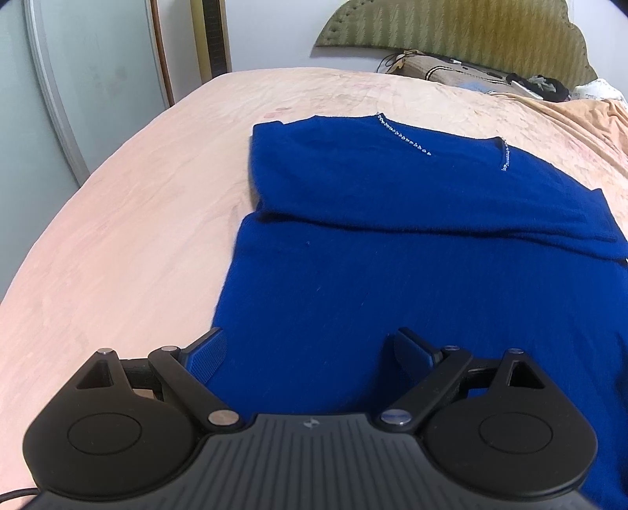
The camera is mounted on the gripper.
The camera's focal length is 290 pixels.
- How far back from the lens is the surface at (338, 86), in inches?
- About 18.3in.
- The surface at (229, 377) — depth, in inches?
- About 5.3in.
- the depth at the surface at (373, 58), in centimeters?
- About 115.2cm.
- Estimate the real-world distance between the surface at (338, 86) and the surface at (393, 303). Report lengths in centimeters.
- About 45.4cm.
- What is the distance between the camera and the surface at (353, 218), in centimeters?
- About 20.5cm.
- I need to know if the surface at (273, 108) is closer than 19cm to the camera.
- No.
